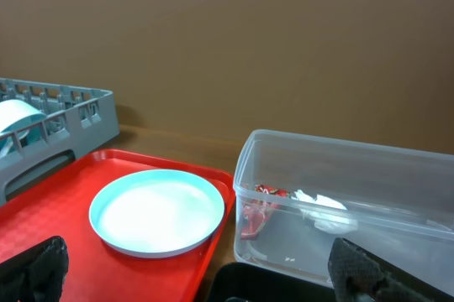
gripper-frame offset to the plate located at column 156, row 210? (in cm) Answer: 6.2 centimeters to the left, 17.3 centimeters down and 25.2 centimeters forward
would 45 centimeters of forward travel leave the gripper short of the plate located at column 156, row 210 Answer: no
